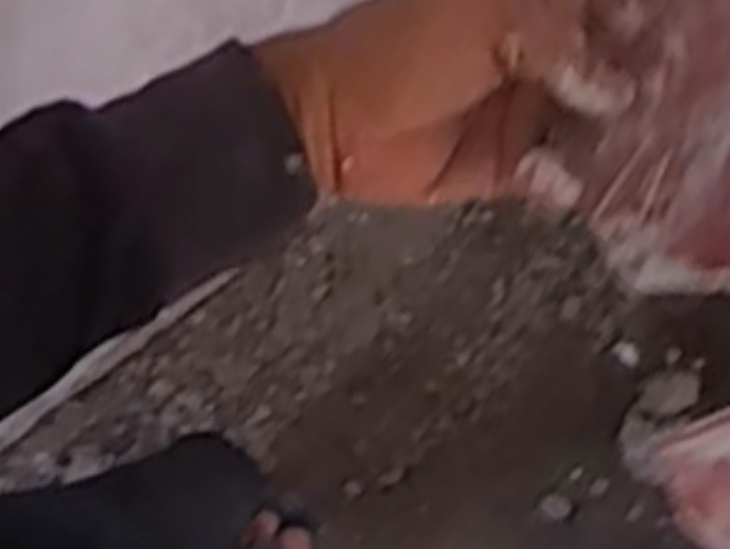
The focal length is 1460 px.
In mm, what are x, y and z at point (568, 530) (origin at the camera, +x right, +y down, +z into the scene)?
(199, 250, 1431)

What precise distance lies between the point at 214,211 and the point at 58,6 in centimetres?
31.4

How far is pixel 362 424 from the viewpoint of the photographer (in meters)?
1.477

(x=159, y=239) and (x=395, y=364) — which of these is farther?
(x=395, y=364)

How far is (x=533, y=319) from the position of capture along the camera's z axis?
148.4cm

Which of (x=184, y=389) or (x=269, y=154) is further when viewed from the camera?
(x=184, y=389)

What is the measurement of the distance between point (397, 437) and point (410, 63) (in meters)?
1.020

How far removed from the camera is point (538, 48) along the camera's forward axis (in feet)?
1.589

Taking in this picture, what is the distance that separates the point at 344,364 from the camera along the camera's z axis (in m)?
1.485

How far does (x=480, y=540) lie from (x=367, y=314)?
0.252m

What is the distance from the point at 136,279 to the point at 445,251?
1.034m

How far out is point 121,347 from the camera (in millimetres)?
1471

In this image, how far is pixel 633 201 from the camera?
1.552 ft

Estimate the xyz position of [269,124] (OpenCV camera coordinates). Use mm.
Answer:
(-31, -50, 485)

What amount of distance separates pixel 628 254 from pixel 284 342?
1.036m

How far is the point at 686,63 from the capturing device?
48.8 cm

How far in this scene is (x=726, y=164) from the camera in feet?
1.496

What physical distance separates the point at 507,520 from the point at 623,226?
100.5cm

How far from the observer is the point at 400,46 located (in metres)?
0.482

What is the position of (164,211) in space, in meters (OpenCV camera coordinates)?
(-0.065, -0.021, 0.483)

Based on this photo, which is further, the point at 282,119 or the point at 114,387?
the point at 114,387
